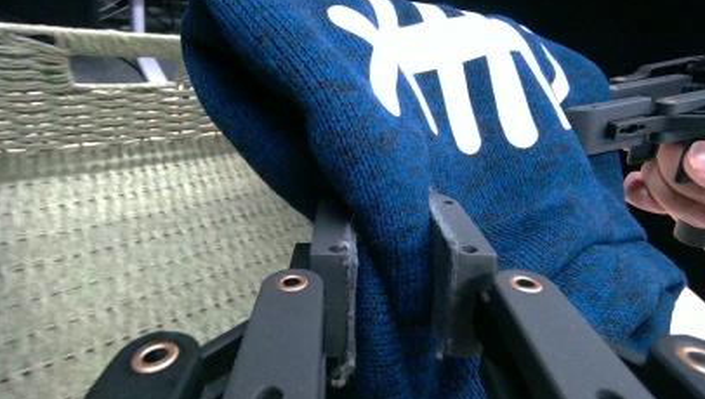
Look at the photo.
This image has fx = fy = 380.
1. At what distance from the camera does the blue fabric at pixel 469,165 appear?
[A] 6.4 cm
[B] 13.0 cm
B
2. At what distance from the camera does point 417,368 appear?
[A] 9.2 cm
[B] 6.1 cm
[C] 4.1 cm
A
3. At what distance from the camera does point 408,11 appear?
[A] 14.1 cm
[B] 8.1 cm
A
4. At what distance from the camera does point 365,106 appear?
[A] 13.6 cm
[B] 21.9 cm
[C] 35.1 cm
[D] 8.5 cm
D
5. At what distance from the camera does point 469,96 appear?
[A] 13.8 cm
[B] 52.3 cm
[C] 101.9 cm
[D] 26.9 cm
A
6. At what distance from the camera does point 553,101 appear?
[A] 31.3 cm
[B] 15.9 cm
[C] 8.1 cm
B
